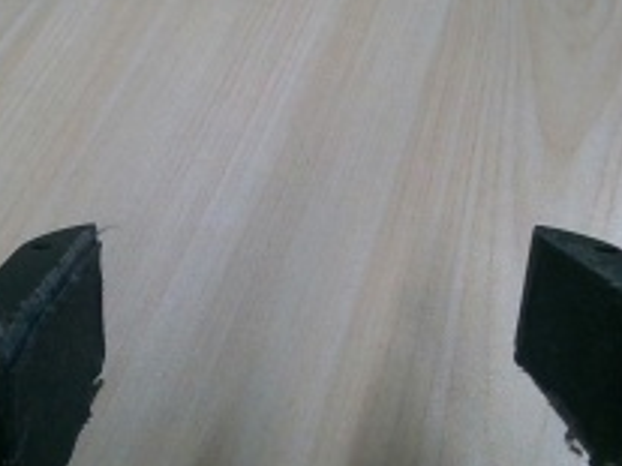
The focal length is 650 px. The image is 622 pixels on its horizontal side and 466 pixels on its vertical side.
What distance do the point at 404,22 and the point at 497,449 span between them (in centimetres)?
11.9

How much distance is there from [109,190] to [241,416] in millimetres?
66

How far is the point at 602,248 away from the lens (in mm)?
94

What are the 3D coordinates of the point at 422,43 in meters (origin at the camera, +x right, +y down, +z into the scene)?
(0.031, -0.053, 0.186)

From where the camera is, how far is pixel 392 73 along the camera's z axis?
0.18 meters

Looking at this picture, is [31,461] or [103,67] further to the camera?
[103,67]

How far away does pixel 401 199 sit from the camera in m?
0.16

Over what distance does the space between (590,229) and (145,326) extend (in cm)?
10.4

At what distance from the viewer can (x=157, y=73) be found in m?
0.18

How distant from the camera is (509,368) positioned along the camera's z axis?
13.8cm

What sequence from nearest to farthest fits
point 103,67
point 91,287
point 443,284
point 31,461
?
point 31,461 → point 91,287 → point 443,284 → point 103,67

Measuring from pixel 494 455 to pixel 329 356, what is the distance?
3.7cm

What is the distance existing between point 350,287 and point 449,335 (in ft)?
0.08

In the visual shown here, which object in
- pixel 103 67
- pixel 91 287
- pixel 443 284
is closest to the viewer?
pixel 91 287

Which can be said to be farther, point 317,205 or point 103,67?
point 103,67

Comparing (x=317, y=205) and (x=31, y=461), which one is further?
(x=317, y=205)

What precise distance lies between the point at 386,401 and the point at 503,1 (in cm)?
12.5

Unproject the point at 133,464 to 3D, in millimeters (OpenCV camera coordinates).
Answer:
(-35, 46, 126)

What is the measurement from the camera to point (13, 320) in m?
0.07

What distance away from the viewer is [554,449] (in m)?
0.13

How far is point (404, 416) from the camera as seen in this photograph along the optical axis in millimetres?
132

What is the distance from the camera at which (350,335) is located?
5.55 inches

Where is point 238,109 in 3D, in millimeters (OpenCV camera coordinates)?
(-19, -33, 172)
